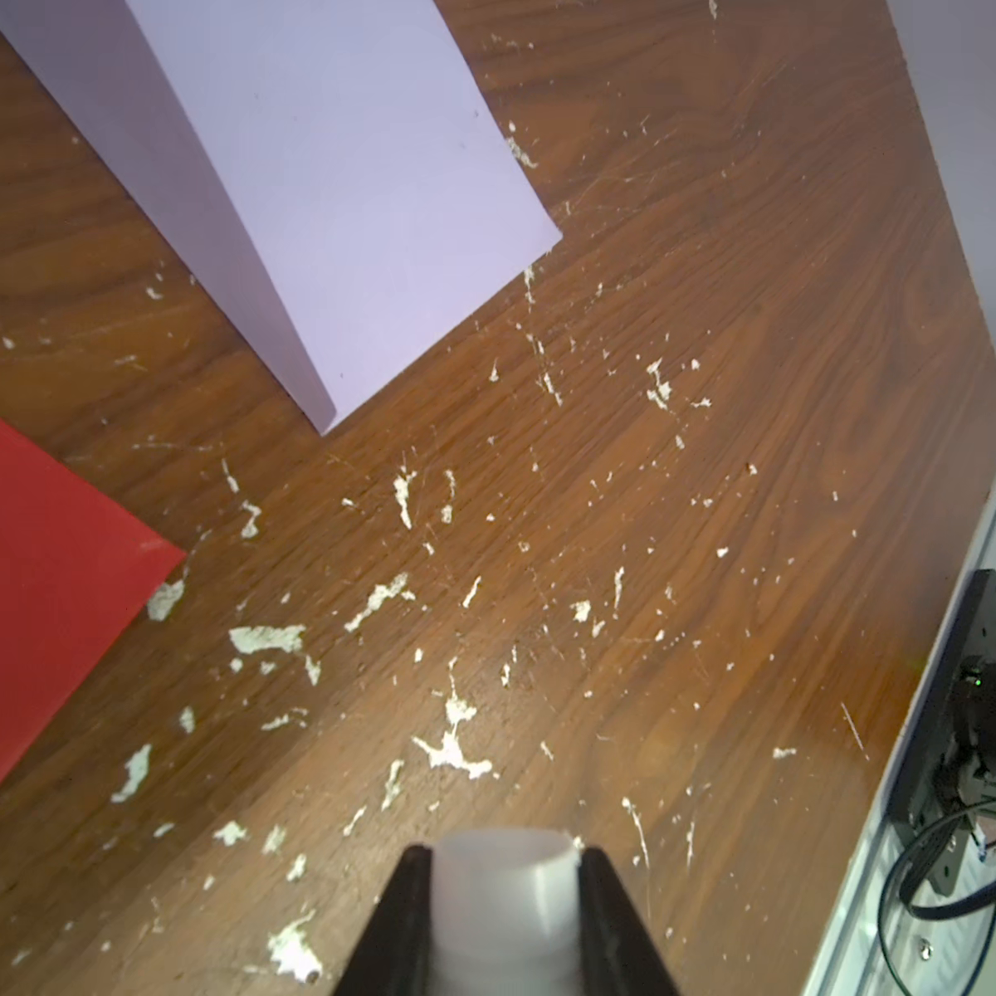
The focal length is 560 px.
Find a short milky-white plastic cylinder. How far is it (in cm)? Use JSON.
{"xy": [505, 876], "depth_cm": 7.2}
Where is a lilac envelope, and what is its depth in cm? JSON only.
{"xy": [294, 129], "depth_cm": 14.6}
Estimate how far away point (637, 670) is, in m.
0.202
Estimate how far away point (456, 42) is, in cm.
17.7
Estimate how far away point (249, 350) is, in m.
0.137
